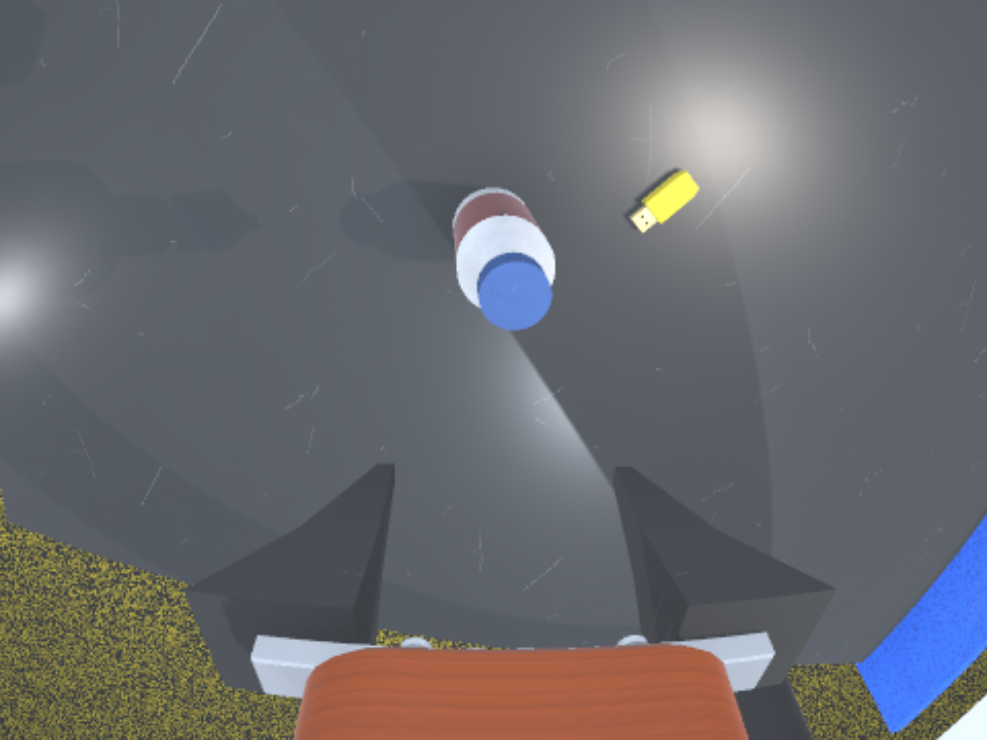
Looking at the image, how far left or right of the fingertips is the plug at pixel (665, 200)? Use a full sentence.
The left/right gap between the gripper fingers and the plug at pixel (665, 200) measures 105 mm right.
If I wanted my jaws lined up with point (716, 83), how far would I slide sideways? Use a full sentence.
In the left-right direction, point (716, 83) is displaced from the claw by 136 mm right.
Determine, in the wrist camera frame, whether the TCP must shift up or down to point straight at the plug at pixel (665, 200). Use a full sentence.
To point straight at the plug at pixel (665, 200), the robot's hand shifts in its camera picture up.
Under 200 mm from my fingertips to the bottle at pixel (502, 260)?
yes
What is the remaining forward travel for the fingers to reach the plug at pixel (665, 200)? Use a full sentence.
To be level with the plug at pixel (665, 200), the gripper must still advance 224 mm.
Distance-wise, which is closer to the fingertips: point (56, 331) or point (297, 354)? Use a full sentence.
Of point (56, 331) and point (297, 354), the manipulator's fingertips sit nearer to point (297, 354).
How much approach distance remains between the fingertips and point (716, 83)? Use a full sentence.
In the pointing direction, the distance still to close between the jaws and point (716, 83) is 234 mm.
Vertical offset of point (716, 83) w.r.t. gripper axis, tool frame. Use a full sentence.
To bring the jaws onto point (716, 83) vertically in the wrist view, the gripper should travel 99 mm up.
